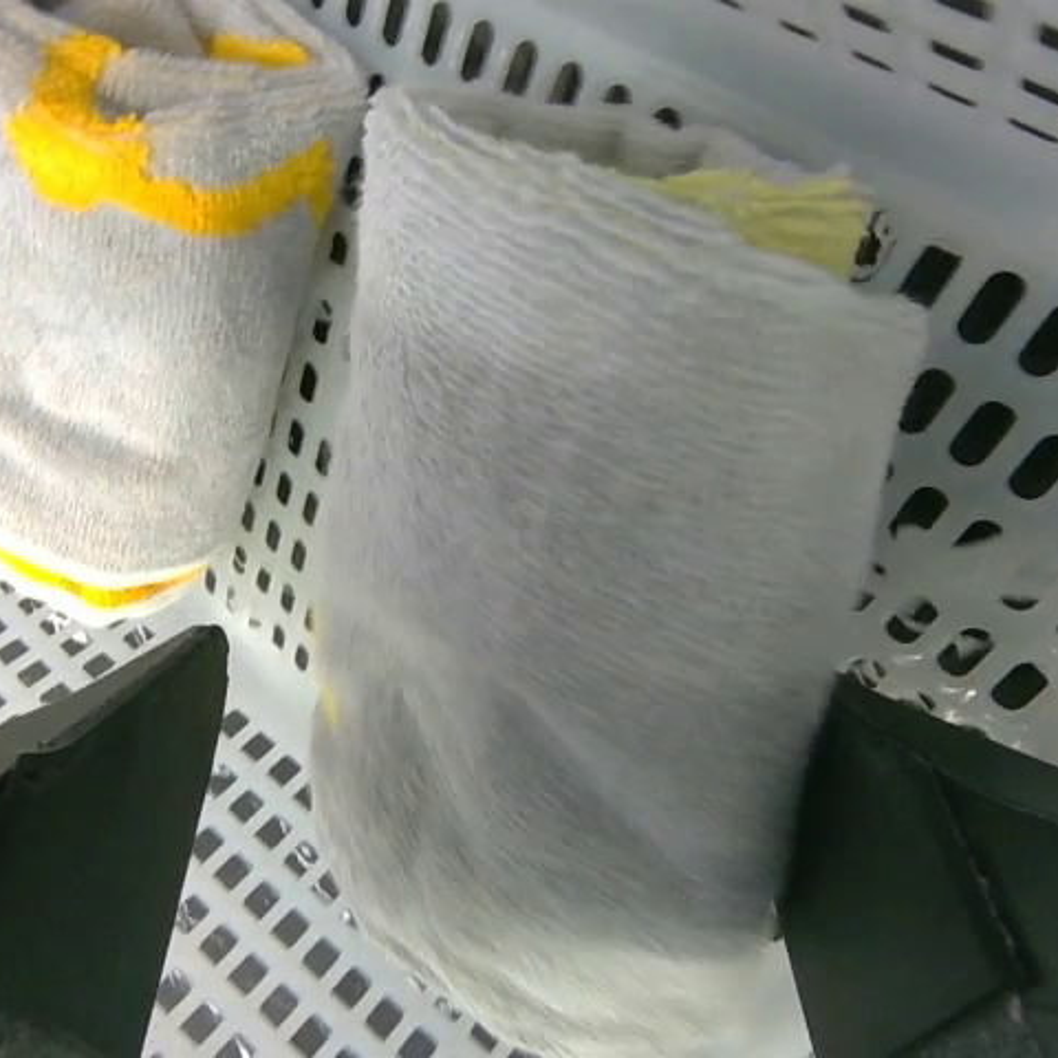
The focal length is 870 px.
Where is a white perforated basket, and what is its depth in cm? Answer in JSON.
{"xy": [1010, 126], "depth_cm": 11.5}
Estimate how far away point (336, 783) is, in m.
0.130
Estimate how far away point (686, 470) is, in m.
0.095
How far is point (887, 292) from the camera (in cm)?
13.0
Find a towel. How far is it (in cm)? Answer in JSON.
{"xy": [618, 424], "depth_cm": 9.5}
